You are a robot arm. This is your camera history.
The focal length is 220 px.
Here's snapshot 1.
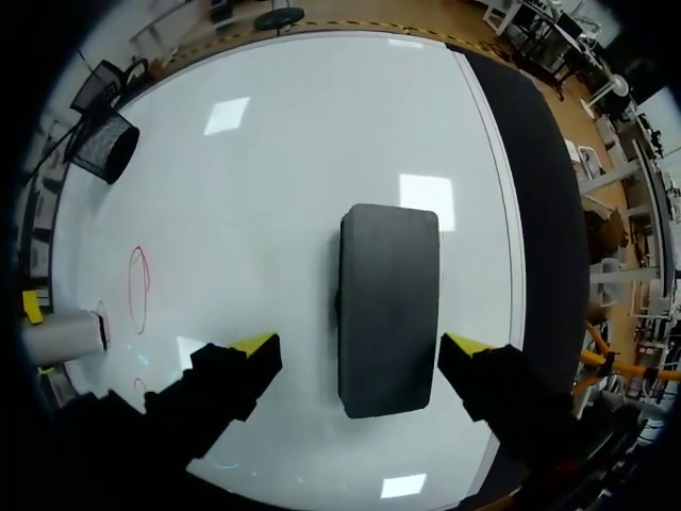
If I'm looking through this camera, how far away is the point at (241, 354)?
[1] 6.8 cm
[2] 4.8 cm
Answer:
[1] 6.8 cm
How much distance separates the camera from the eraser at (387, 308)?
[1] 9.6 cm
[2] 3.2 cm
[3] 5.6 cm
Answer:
[1] 9.6 cm
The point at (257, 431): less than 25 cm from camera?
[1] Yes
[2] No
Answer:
[1] Yes
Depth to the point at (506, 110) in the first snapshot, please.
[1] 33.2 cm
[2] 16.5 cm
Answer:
[2] 16.5 cm
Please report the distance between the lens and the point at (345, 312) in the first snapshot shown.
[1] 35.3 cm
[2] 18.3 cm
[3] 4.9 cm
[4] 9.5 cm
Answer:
[4] 9.5 cm
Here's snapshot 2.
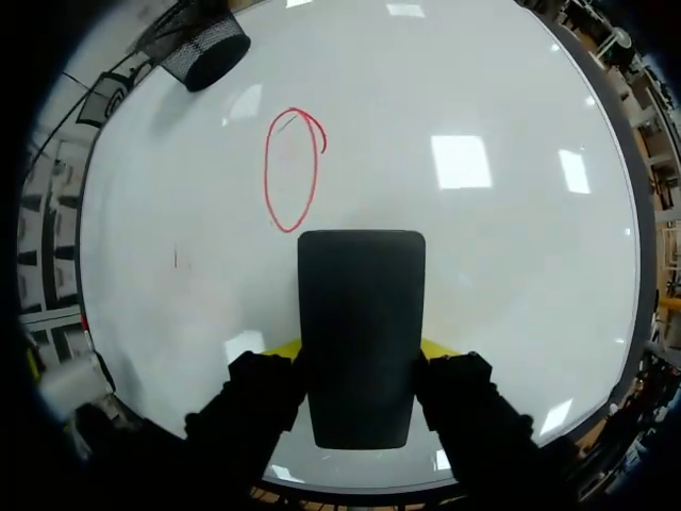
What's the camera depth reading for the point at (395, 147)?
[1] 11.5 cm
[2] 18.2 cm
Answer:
[1] 11.5 cm
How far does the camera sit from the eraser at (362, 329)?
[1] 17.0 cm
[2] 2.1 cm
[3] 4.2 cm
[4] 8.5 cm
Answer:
[4] 8.5 cm
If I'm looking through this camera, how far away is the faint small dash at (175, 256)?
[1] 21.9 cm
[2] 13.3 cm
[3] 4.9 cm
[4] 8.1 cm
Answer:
[2] 13.3 cm
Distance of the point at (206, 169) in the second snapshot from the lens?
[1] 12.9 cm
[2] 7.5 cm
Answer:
[1] 12.9 cm
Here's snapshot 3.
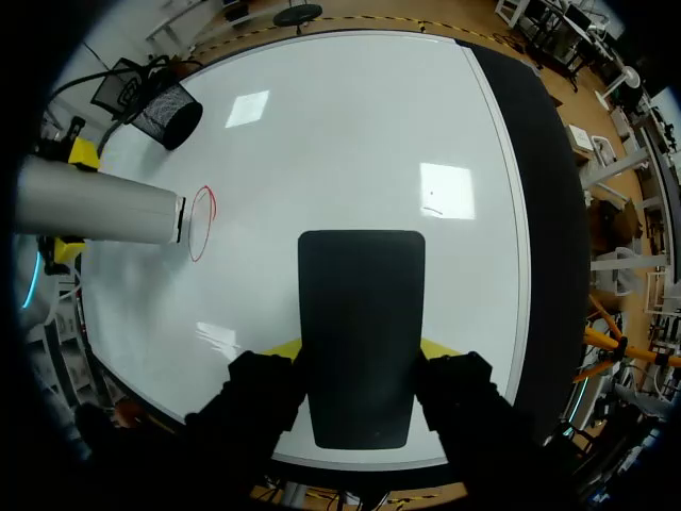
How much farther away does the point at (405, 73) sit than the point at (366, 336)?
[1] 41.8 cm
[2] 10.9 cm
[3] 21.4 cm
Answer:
[2] 10.9 cm
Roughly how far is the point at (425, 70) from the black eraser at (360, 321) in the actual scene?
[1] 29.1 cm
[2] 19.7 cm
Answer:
[1] 29.1 cm
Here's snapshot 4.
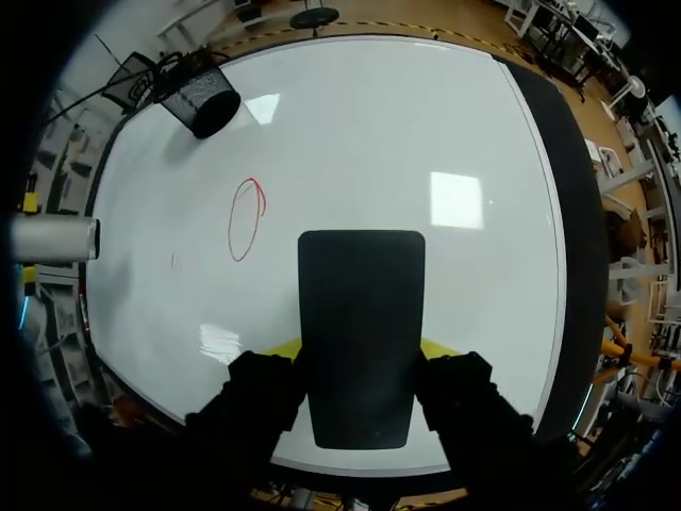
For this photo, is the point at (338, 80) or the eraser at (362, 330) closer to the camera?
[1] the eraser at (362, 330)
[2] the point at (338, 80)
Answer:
[1] the eraser at (362, 330)
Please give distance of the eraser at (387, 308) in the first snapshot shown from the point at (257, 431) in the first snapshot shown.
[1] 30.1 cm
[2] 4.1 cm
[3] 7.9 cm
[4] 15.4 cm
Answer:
[4] 15.4 cm
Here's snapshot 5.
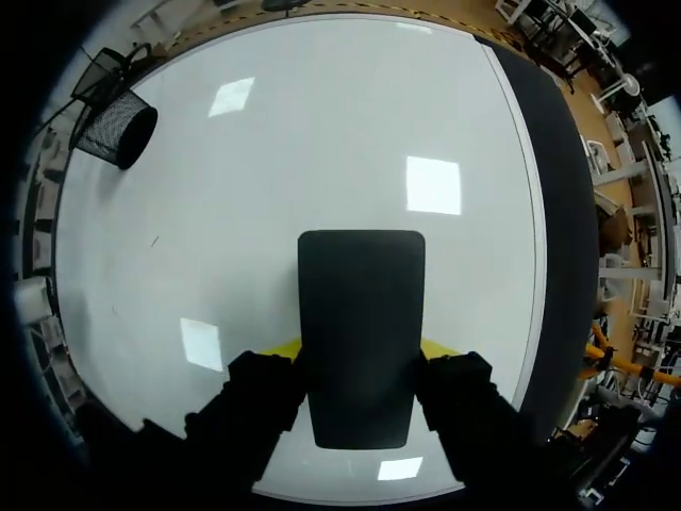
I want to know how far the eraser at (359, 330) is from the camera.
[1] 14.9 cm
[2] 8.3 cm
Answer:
[2] 8.3 cm
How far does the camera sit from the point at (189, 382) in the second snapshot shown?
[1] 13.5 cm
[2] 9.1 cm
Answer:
[1] 13.5 cm
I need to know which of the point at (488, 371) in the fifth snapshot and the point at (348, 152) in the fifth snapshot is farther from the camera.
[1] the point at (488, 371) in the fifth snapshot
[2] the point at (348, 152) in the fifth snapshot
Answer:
[2] the point at (348, 152) in the fifth snapshot
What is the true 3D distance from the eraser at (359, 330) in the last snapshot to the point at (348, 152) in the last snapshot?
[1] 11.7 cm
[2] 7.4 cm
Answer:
[1] 11.7 cm
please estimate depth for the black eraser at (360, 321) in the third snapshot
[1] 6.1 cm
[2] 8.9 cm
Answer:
[2] 8.9 cm
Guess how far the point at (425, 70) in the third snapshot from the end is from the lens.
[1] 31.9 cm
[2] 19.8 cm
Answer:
[2] 19.8 cm
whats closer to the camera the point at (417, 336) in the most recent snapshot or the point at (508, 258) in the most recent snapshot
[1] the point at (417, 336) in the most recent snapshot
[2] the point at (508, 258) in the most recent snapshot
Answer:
[1] the point at (417, 336) in the most recent snapshot
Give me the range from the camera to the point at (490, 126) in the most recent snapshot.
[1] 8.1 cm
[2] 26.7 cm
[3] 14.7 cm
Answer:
[3] 14.7 cm
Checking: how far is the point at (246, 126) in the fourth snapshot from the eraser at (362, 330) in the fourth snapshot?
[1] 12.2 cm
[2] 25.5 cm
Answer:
[2] 25.5 cm
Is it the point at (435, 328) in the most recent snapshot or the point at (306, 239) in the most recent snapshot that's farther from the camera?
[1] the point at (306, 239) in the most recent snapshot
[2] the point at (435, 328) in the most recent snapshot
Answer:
[2] the point at (435, 328) in the most recent snapshot
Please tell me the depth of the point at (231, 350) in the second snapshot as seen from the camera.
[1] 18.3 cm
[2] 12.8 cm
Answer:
[2] 12.8 cm
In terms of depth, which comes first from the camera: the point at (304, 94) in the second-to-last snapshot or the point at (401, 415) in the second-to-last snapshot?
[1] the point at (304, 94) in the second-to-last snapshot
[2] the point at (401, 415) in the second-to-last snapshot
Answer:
[2] the point at (401, 415) in the second-to-last snapshot
